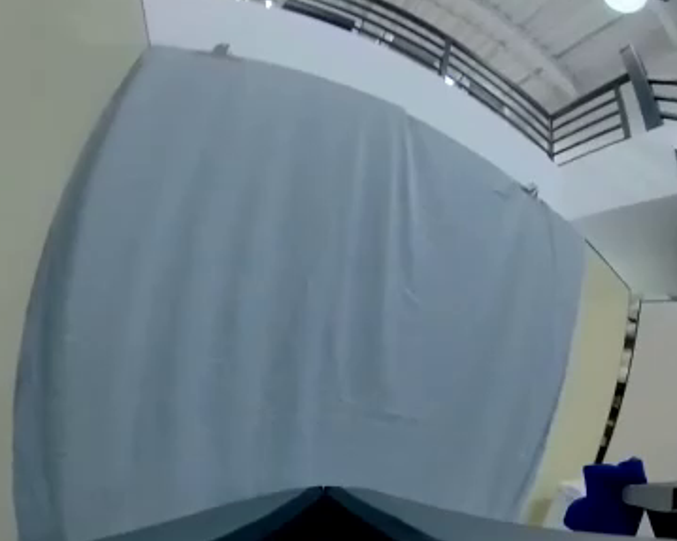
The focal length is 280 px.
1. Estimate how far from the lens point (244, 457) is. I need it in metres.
Estimated at 0.610 metres.
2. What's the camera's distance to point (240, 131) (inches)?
31.0 inches.
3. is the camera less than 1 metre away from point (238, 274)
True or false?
true
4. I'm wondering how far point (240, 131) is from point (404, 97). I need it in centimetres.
Estimated: 161.3 centimetres.
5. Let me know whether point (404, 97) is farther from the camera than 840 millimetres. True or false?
true
